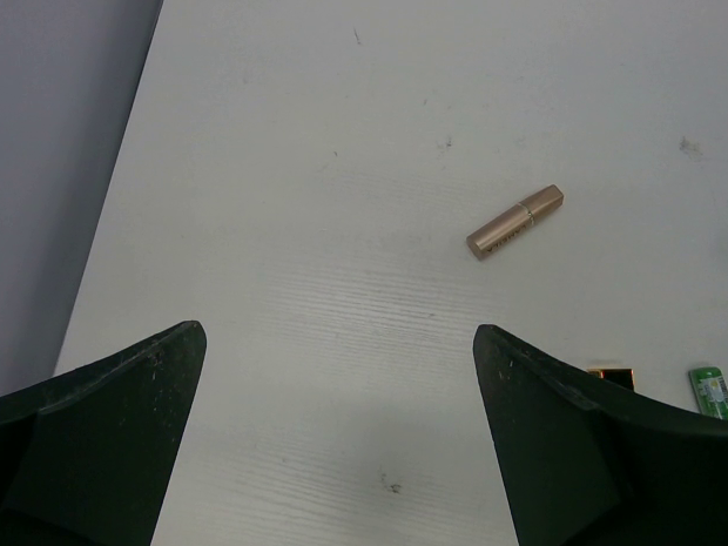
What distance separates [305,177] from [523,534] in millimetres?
327

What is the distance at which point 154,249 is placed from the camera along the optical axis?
1.264 ft

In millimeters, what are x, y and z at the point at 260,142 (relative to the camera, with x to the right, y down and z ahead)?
(-91, -114, 400)

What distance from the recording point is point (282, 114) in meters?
0.404

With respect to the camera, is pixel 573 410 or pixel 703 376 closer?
pixel 573 410

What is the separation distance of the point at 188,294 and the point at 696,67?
1.521ft

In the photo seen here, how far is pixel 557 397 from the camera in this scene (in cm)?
9.1

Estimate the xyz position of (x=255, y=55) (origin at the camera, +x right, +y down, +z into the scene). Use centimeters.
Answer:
(-10.0, -19.9, 41.9)

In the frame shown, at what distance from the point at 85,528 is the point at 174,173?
36.2 cm

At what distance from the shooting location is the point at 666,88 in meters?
0.385

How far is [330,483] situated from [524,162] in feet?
0.967

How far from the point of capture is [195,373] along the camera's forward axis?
14.3 centimetres

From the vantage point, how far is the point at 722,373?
1.096ft

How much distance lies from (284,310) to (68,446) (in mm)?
288

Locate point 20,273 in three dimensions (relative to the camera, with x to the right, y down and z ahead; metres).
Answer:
(-0.276, 0.000, 0.359)

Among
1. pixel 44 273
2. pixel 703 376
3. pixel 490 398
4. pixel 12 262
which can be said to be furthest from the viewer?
pixel 44 273

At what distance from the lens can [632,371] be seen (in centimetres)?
33.7

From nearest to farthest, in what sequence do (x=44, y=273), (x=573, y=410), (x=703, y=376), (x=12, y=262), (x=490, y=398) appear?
(x=573, y=410) → (x=490, y=398) → (x=703, y=376) → (x=12, y=262) → (x=44, y=273)

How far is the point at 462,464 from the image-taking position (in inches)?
13.09

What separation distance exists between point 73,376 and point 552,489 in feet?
0.336

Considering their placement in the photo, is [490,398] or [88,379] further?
[490,398]

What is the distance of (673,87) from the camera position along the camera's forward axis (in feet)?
1.263

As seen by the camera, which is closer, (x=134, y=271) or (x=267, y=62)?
(x=134, y=271)
